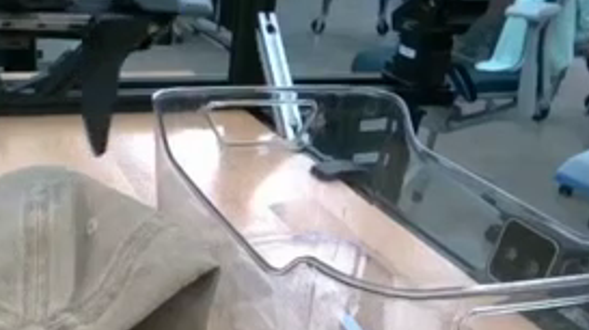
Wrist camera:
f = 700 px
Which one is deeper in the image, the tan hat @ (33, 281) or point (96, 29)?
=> Point (96, 29)
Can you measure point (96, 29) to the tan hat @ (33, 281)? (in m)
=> ~0.148 m
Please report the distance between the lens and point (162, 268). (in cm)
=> ~33.8 cm
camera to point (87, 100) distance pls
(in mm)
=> ~403 mm
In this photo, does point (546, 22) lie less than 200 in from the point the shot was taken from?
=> Yep
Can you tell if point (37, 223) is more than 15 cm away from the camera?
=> Yep
